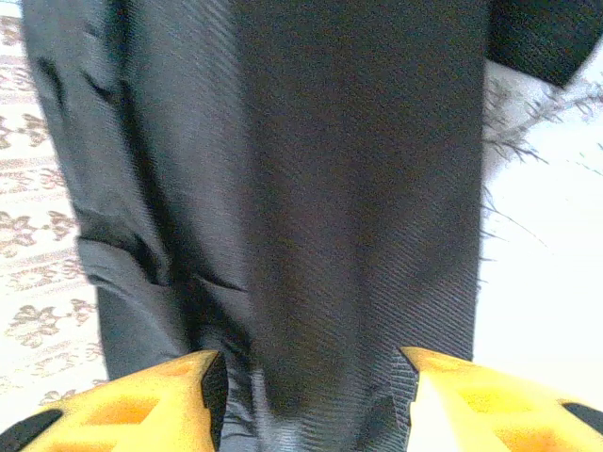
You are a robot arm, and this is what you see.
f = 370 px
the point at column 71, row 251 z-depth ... 568 mm
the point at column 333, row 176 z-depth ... 90 mm
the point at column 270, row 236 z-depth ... 89 mm
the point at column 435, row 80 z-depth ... 98 mm
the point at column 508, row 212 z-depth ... 135 mm
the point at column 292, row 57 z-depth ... 80 mm
